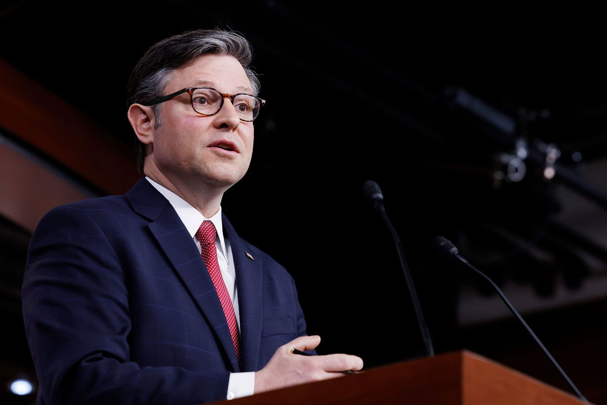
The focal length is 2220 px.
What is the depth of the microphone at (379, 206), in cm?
360.1
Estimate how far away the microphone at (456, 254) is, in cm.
357.9
